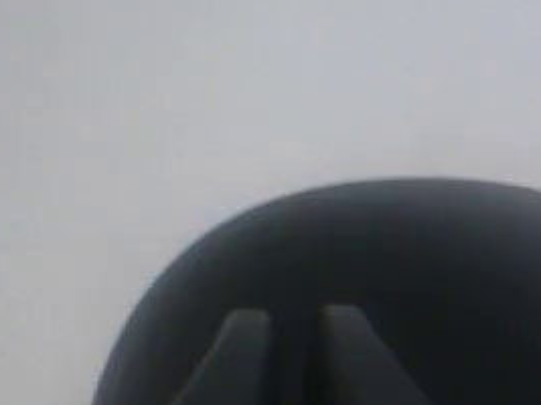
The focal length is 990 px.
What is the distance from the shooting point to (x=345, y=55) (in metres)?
0.708

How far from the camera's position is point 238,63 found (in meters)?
0.676

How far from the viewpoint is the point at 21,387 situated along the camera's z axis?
75.2 cm

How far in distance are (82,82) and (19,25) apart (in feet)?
0.186

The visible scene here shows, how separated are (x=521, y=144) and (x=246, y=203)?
0.249 m

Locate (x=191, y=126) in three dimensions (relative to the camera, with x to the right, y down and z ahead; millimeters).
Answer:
(-55, -53, 688)

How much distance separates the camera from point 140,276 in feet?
2.439

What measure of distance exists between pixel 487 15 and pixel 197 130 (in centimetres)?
23.7

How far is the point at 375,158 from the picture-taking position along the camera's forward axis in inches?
30.48

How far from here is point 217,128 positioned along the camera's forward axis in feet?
2.291

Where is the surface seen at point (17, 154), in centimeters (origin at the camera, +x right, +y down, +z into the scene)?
(-16.3, -3.1, 64.6)

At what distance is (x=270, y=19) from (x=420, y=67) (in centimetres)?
13.8

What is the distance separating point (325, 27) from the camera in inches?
27.07

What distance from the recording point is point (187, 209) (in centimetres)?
72.6

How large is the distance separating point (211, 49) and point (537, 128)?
314mm

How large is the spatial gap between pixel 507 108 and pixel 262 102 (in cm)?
22.2

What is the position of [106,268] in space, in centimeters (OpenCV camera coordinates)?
(-11.8, 4.7, 72.6)

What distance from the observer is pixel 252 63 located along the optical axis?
68.0 cm
